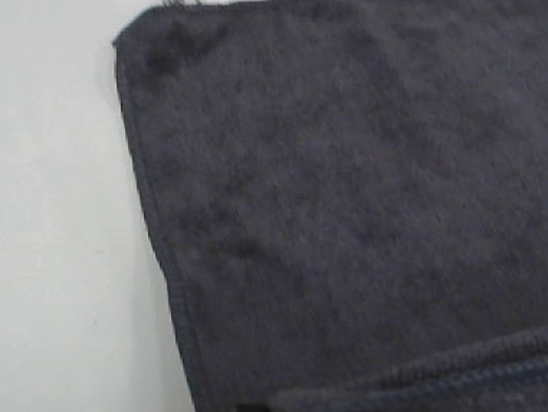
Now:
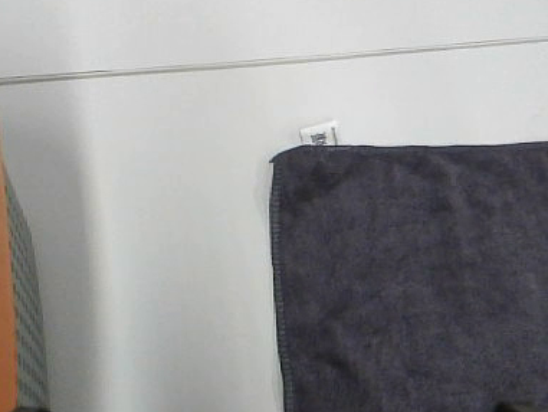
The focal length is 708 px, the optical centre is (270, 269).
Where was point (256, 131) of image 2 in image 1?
[93, 21]
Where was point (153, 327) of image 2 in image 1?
out of view
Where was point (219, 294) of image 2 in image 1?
[53, 202]
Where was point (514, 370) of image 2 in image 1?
[529, 205]
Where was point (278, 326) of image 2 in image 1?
[148, 222]
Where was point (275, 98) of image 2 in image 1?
out of view
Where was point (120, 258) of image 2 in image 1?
out of view
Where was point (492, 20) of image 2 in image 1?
out of view
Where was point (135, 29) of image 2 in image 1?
out of view
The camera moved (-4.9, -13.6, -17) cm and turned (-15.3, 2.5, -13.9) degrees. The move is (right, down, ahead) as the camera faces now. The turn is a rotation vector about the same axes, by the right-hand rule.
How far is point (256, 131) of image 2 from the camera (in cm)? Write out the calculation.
Match in image 1: (93, 21)
Lens distortion: small
With the camera's turn undone = (93, 21) rotated by (15.3, -2.5, 13.9) degrees = (131, -271)
Parallax in y = -271 - 131 = -402 px
Pixels from centre = -271 - 269 = -540 px
Depth = (focal length × move down - pixels from centre × move ahead) / parallax = (708 × (-13.6) - (-540) × (-17)) / (-402) = (-9628.8 - 9180) / (-402) = -18808.8 / (-402) = 46.8 cm
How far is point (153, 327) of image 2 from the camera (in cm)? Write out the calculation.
Match in image 1: out of view, so can't triangulate
Depth ≈ 41.8 cm
